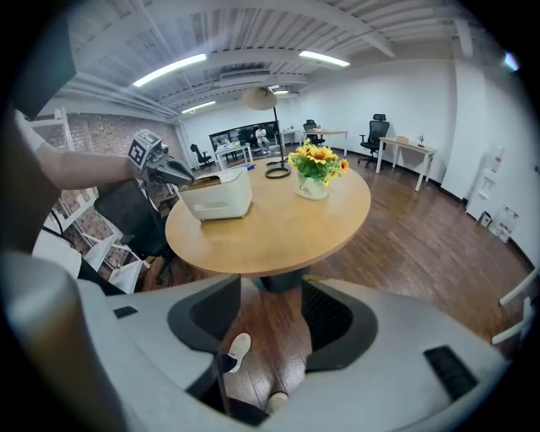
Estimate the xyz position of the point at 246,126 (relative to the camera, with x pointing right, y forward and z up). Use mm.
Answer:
(-932, 4304, 3441)

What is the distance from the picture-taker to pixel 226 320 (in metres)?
0.071

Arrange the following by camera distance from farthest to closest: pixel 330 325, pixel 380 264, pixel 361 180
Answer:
pixel 380 264 → pixel 361 180 → pixel 330 325

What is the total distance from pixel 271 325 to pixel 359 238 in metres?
1.007

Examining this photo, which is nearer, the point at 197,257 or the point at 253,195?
the point at 197,257

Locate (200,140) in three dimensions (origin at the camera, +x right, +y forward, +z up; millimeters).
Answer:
(-2857, 4344, 3019)

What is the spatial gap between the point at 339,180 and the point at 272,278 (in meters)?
0.722

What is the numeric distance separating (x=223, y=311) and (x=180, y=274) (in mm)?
1345

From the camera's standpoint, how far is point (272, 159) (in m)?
0.888

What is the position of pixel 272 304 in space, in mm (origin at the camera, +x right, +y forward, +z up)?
(9, 755, -604)

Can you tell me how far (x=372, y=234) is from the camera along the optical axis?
102.3cm

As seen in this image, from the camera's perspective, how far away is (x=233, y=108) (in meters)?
4.052

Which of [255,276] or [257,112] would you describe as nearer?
[255,276]

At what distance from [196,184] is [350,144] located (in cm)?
439.9

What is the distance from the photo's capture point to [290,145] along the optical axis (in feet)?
15.872

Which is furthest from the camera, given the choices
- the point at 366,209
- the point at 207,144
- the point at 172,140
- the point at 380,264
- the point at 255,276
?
the point at 207,144

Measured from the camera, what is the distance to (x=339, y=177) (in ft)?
1.641

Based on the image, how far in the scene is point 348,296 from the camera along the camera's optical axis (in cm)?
5.5

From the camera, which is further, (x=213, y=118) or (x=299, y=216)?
(x=213, y=118)

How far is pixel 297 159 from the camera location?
364 mm

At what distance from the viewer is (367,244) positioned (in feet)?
3.127

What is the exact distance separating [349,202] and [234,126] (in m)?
5.621

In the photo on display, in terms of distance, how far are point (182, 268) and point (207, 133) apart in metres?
5.291
